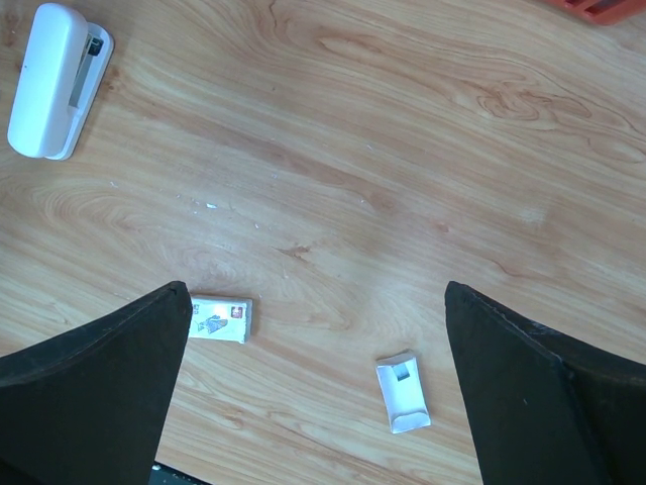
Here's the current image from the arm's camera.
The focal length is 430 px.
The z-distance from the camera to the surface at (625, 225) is 32.1 cm.
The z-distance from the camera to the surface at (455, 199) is 32.5 cm.
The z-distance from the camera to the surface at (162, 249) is 33.7 cm.
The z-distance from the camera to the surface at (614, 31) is 31.0 cm.
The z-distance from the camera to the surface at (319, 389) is 34.0 cm.
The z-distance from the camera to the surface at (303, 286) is 33.5 cm.
